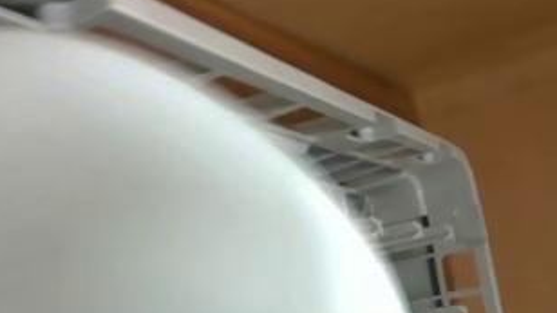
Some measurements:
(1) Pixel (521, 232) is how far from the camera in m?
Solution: around 0.581 m
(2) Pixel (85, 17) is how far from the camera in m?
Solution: around 0.174 m
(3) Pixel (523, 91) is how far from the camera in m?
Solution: around 0.600 m
